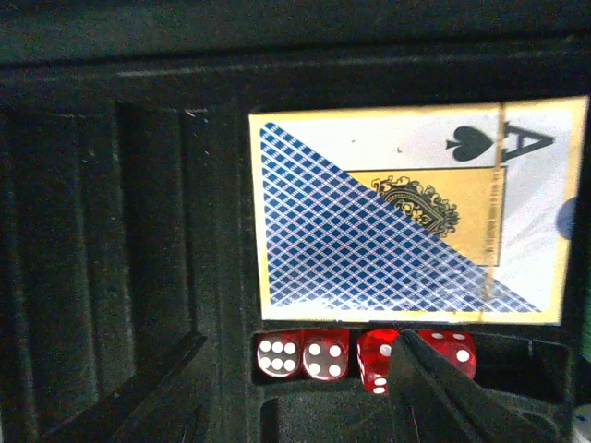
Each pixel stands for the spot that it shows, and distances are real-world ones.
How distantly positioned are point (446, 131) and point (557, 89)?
0.03 metres

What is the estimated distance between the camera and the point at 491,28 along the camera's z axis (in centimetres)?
8.8

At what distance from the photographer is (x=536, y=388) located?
4.68 inches

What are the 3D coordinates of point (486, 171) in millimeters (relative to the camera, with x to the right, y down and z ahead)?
(54, -14, 102)

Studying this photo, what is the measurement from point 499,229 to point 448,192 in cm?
1.8

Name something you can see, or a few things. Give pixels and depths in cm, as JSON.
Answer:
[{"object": "blue-white card box", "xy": [405, 212], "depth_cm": 10.7}]

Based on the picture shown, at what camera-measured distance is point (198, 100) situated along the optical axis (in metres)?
0.12

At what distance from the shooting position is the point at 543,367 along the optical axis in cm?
12.0

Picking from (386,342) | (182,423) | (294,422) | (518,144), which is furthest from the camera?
(294,422)

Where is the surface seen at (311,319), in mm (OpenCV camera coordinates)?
(5, 32, 117)

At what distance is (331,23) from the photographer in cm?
8.8

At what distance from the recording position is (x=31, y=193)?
0.14 meters

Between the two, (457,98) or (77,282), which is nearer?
(457,98)

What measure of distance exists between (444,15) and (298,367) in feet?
0.37

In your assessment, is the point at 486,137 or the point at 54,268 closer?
the point at 486,137

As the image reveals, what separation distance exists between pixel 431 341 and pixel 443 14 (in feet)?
0.32

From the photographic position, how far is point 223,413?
0.15 metres

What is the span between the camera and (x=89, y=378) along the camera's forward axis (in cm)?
15.4
